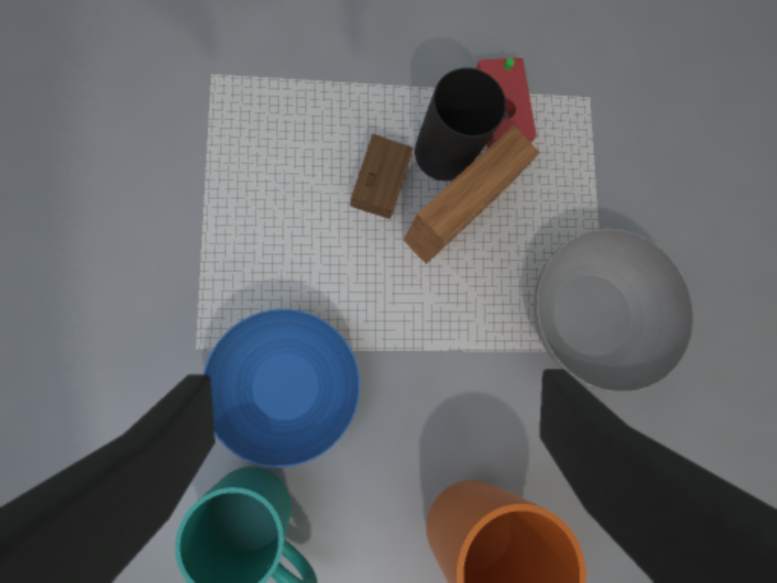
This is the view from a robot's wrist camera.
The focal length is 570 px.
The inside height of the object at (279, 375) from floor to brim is 46 mm.
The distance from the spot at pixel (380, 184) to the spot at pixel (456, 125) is 101 mm.
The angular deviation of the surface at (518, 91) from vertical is 90 deg.
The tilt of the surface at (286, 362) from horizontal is 1 deg.
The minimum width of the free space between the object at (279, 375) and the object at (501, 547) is 95 mm.
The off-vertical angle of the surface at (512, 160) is 90 deg.
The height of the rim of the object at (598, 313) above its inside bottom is 43 mm.
